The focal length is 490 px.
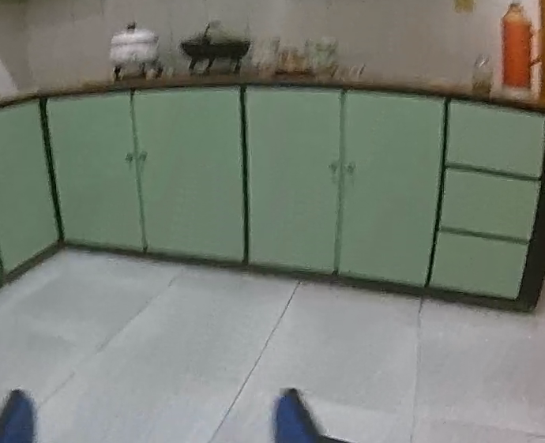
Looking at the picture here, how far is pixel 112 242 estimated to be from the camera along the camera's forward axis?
2.122 metres

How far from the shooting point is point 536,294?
1655mm

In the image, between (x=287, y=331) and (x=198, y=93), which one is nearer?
(x=287, y=331)

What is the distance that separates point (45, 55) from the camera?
96.88 inches

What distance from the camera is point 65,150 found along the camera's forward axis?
2.017 m

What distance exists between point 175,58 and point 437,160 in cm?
137.8

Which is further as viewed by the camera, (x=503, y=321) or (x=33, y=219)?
(x=33, y=219)

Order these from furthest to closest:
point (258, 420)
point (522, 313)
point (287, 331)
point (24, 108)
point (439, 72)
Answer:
1. point (439, 72)
2. point (24, 108)
3. point (522, 313)
4. point (287, 331)
5. point (258, 420)

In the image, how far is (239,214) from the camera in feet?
6.254

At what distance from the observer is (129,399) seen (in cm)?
121.7

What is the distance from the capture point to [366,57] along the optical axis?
2077mm

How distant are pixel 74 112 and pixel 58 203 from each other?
1.524 ft

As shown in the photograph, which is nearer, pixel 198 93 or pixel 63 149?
pixel 198 93

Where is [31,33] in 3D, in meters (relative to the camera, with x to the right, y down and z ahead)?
(-1.329, -1.151, 2.439)

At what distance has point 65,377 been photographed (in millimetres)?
1284

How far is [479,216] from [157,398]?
1245mm

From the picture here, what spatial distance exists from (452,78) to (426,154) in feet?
2.027

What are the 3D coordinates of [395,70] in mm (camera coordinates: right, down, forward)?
(573, -673, 2064)

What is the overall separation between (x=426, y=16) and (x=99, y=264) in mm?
1841

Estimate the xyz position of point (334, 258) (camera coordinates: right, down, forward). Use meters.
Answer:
(0.240, 0.137, 1.855)

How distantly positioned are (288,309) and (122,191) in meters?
0.881

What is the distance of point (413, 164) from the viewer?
1656 millimetres

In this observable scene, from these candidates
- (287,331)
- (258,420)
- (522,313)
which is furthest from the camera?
(522,313)
